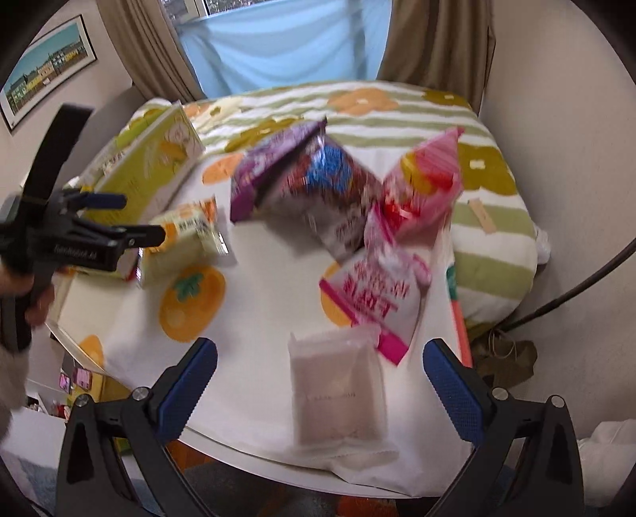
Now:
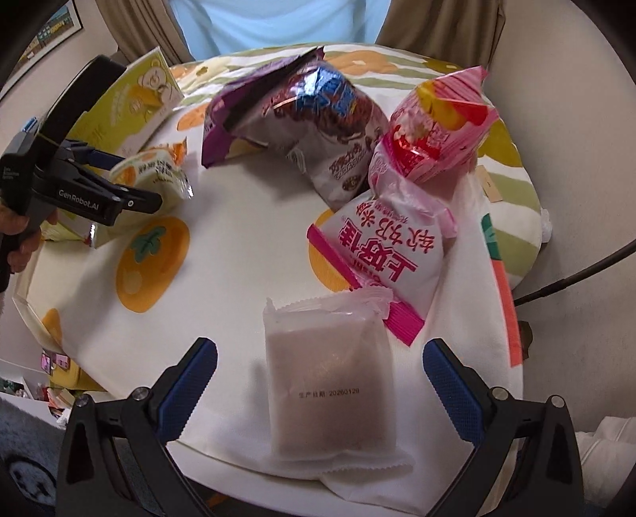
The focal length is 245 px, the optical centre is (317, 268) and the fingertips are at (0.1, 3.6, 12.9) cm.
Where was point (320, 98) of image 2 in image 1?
[324, 182]
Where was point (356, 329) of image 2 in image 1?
[354, 353]
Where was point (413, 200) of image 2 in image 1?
[393, 259]
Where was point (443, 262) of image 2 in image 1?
[421, 302]
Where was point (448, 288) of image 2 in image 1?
[423, 322]
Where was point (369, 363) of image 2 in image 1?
[363, 377]
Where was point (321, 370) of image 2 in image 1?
[330, 382]
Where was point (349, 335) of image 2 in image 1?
[349, 358]
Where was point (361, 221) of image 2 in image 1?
[358, 276]
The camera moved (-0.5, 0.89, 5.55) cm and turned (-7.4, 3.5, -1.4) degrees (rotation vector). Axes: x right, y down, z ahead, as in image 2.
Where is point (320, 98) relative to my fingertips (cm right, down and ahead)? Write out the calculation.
Same point in image 1: (324, 182)
Lens distortion: too large to triangulate
Depth by eye ~ 12.3 cm
Right of the camera ~ 0.2 cm
Down from the camera ~ -10.4 cm
Offset = (right, down, depth) - fingertips = (0.2, -10.4, 12.3) - (0.1, 3.6, 12.9) = (0.1, -14.0, -0.6) cm
Between the fingers? no
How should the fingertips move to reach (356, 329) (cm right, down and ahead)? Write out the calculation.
Same point in image 1: (354, 353)
Lens distortion: small
With the camera's turn undone = (354, 353) rotated by (7.4, -3.5, 1.4) degrees = (336, 319)
Parallax in x = 336 - 356 = -20 px
Pixels from centre = 336 - 317 = 19 px
Depth = (focal length * move right - pixels from centre * move ahead) / parallax = (245 * (-0.5) - 19 * 5.55) / (-20) = (-122.5 - 105.45) / (-20) = -227.95 / (-20) = 11.4 cm
Right of the camera = (x - centre x) * depth / focal length = (356 - 317) * 11.4 / 245 = 1.8 cm
Down from the camera = (y - centre y) * depth / focal length = (329 - 268) * 11.4 / 245 = 2.8 cm
Offset = (right, down, depth) - fingertips = (1.8, 2.8, 11.4) - (0.1, 3.6, 12.9) = (1.7, -0.8, -1.5) cm
Between the fingers? maybe
